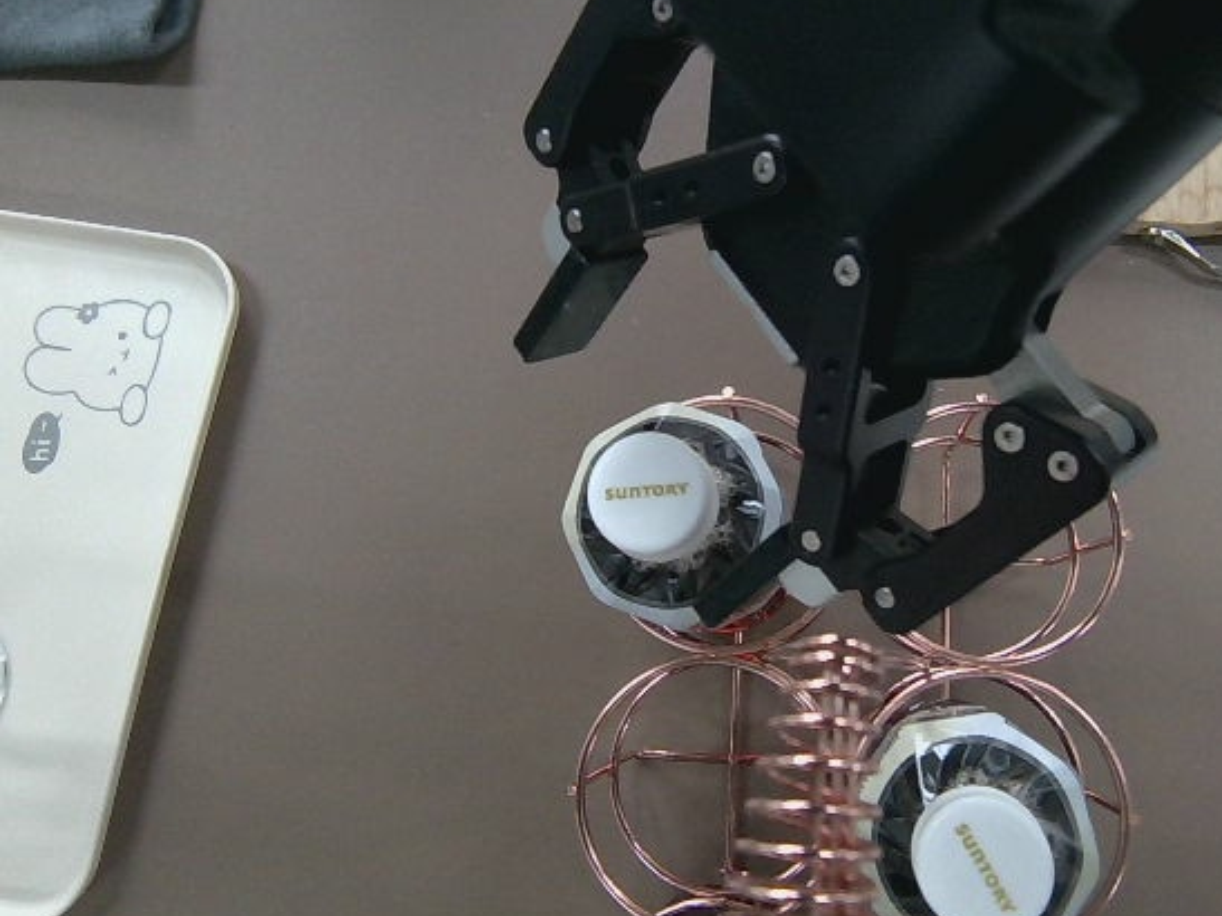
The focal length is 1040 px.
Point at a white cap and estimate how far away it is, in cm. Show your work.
Location: (653, 494)
Endpoints: (606, 450), (701, 544)
Span in the image = √((701 - 606)² + (544 - 450)²) = 134 px
True span ≈ 4.0 cm
Depth = focal length · true span / span in the image = 1040 · 4.0 / 134 = 31.0 cm
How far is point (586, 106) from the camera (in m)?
0.21
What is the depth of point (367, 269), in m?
0.49
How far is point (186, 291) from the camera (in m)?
0.48
